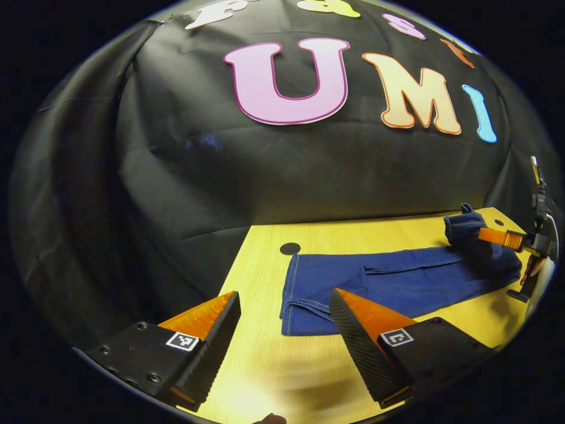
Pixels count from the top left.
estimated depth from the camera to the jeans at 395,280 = 31 centimetres
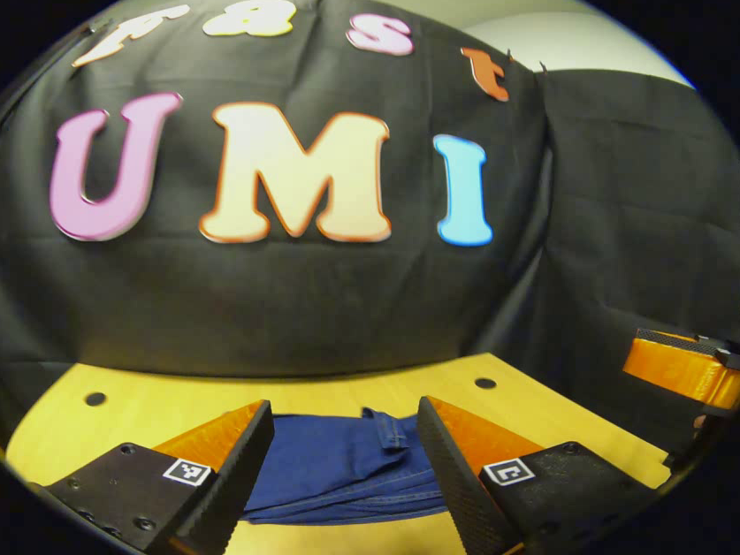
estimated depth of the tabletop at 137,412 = 32 centimetres
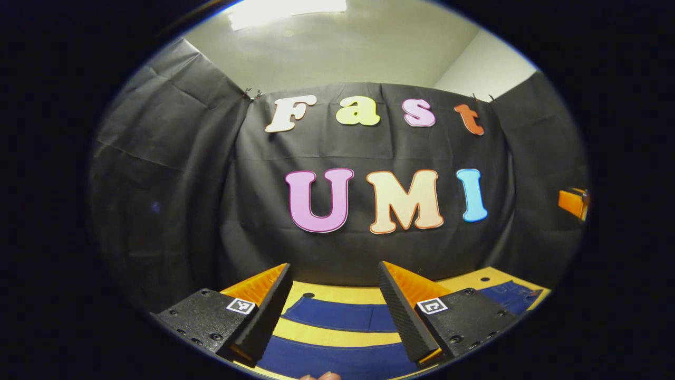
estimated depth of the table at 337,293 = 65 centimetres
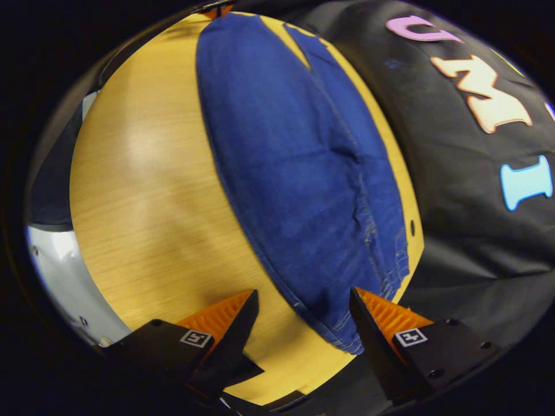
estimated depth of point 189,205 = 13 centimetres
